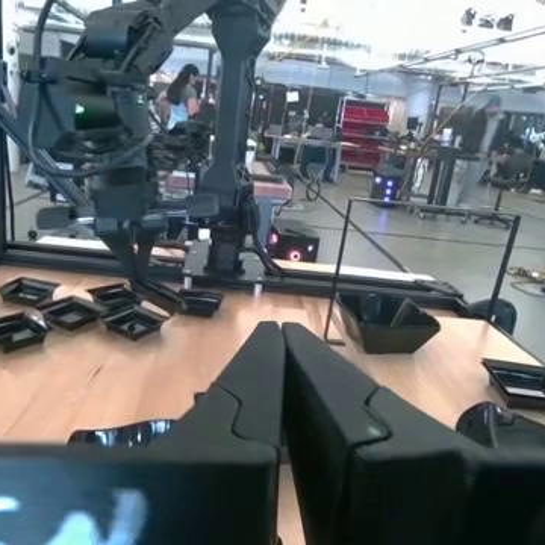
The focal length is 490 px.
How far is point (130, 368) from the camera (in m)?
0.464
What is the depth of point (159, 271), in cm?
70.5
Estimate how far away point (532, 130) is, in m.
4.147
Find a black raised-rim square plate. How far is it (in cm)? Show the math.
Position in the image: (26, 292)
Edge pixels: (0, 286), (52, 296)
Apparent size = √((52 − 0)² + (296 − 286)²) = 53 px
Physical size ≈ 6.7 cm
Distance from the camera = focal length × physical size / apparent size = 490 × 6.7 / 53 = 61.9 cm
